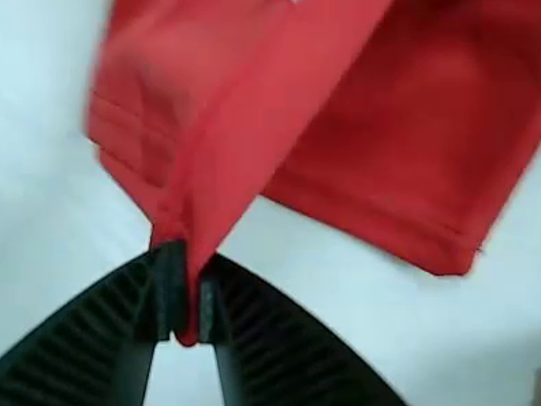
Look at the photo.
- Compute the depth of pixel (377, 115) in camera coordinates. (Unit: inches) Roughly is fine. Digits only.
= 9
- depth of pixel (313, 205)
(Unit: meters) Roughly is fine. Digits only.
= 0.25
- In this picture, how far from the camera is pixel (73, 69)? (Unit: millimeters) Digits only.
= 244
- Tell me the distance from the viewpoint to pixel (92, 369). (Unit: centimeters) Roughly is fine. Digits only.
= 9
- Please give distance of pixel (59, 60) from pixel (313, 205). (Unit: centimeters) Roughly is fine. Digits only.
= 12
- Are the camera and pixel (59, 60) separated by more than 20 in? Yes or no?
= no
